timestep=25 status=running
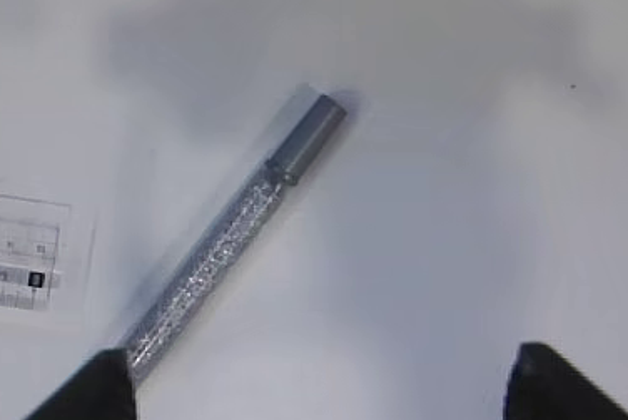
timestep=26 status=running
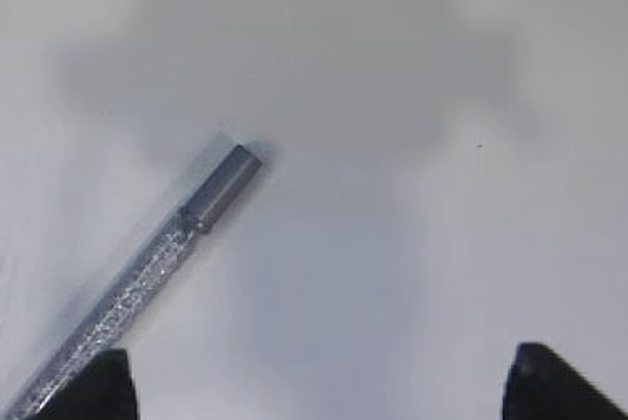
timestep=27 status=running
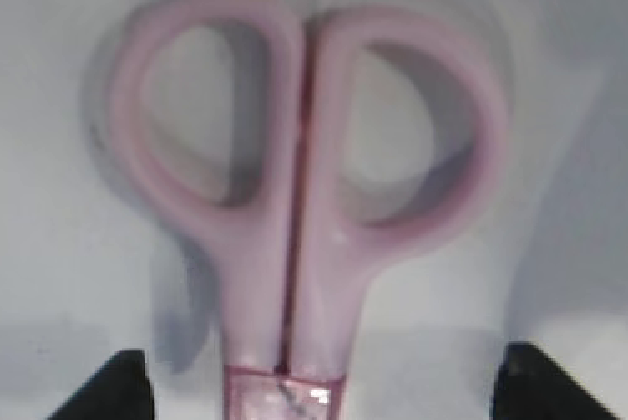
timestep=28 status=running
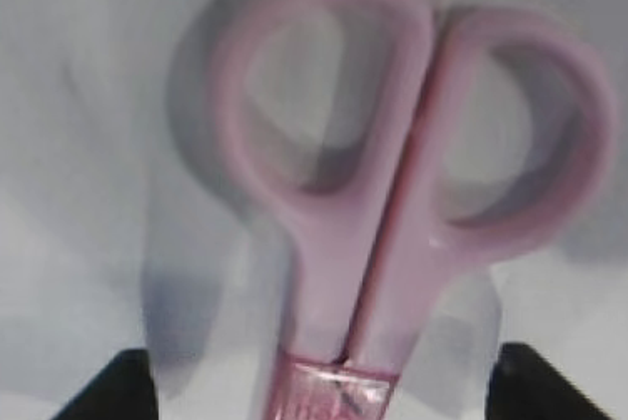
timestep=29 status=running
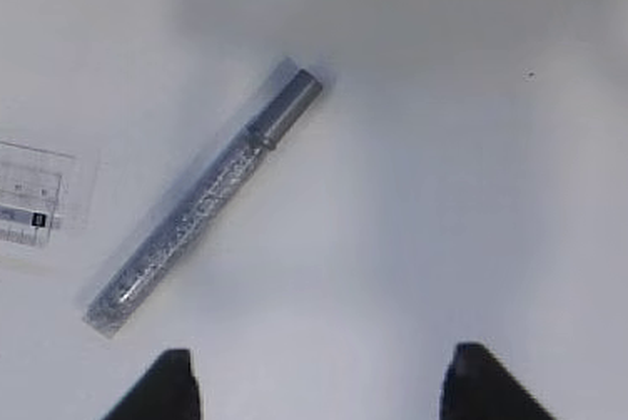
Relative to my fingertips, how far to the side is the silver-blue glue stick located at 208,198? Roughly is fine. 39 millimeters left
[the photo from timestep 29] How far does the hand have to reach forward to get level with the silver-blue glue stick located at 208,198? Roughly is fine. ~189 millimeters
